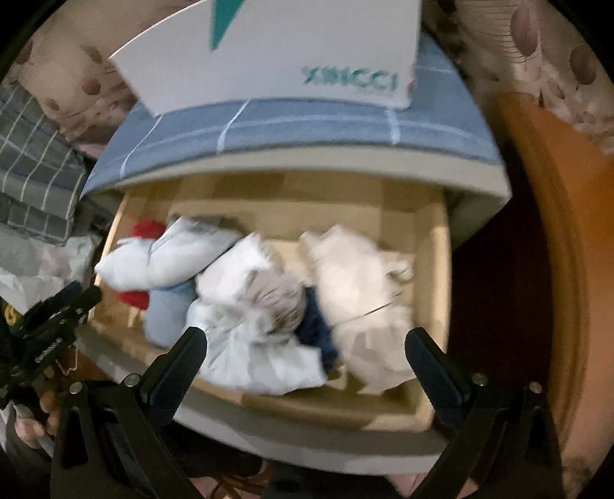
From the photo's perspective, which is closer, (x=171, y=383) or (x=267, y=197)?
(x=171, y=383)

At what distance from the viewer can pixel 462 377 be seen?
0.064 metres

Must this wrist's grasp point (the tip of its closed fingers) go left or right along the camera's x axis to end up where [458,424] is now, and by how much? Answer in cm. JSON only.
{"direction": "right", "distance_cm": 5.0}

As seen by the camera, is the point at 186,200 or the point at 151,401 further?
the point at 186,200

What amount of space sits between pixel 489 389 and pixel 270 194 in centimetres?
29.7

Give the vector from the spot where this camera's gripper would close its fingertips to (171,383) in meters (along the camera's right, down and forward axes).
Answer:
(-0.052, 0.010, -0.060)

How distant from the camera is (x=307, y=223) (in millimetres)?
277

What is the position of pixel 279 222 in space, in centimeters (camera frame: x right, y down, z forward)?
(-3.2, -4.6, 28.4)

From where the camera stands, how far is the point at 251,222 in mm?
290

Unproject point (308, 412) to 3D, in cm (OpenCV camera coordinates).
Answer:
(0.2, 13.3, 17.5)

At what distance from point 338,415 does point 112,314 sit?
32.0 cm

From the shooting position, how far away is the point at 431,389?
7.5cm

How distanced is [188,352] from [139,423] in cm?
4.4

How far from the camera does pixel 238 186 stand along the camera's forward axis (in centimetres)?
30.8

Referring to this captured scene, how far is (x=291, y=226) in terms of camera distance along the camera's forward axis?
0.279 m

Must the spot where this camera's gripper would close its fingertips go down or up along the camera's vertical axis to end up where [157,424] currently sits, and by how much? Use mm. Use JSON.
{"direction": "down", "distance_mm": 20}

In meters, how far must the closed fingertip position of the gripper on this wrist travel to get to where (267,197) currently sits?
0.212

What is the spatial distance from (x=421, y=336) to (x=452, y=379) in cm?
3.0

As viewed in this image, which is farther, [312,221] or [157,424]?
[312,221]

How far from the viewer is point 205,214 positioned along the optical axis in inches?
12.06

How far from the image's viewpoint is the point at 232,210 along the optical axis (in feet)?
0.987

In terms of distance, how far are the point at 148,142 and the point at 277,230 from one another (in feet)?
0.615

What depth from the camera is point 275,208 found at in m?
0.290

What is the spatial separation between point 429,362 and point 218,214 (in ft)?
0.976

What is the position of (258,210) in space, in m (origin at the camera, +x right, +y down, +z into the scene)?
(-0.061, -0.063, 0.294)
